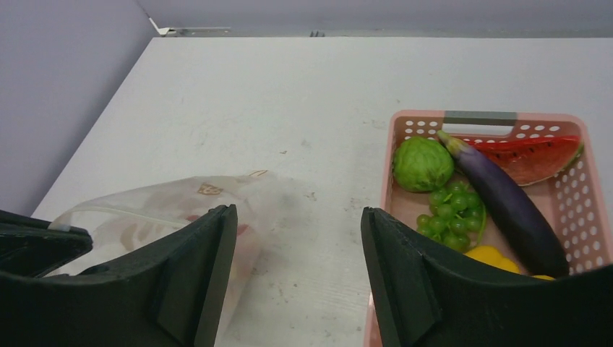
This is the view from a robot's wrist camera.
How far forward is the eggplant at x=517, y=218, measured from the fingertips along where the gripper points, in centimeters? 9.6
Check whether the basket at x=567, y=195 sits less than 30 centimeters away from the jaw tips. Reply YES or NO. NO
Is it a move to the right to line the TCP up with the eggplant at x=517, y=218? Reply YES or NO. YES
